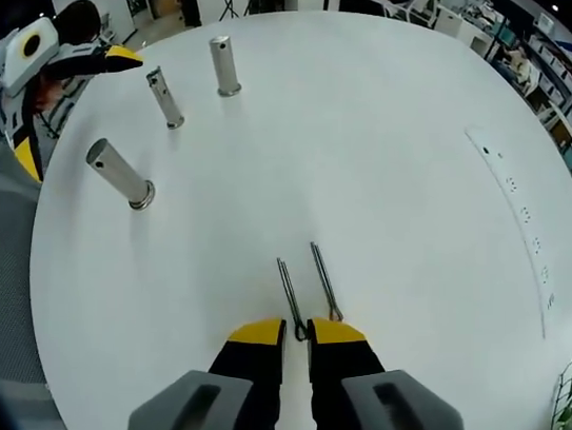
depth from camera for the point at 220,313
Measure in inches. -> roughly 4.8 in
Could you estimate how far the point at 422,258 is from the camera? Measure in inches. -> roughly 5.3 in
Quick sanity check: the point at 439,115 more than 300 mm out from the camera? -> no
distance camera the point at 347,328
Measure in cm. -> roughly 9.2 cm
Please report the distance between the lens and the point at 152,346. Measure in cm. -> roughly 11.0 cm
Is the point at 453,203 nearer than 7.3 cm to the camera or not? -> no
